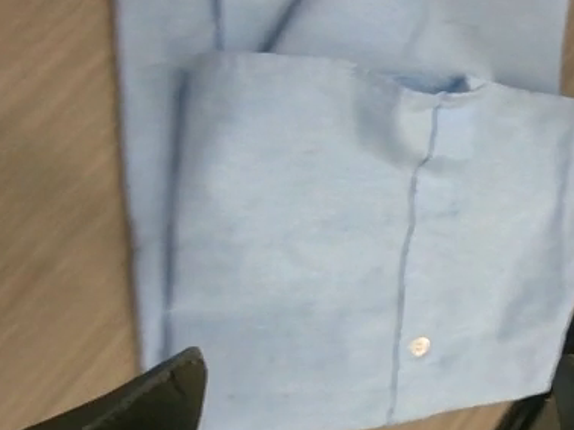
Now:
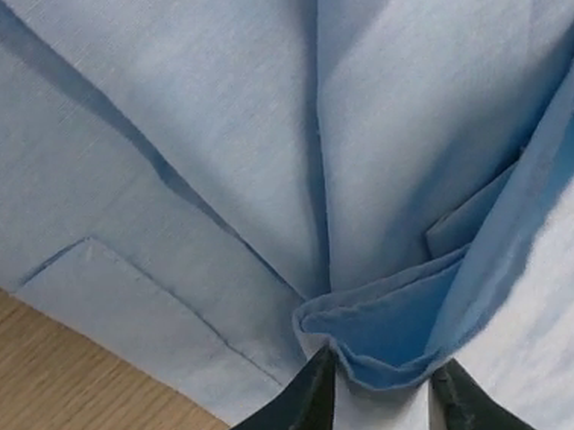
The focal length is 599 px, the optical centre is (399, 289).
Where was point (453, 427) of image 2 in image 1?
on the gripper
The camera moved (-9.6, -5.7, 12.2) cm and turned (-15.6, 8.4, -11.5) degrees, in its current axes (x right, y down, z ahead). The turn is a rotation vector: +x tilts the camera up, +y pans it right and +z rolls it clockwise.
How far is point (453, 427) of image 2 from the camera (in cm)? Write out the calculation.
In image 1: it moves with the camera, so can't triangulate
Depth by eye ~ 9.5 cm
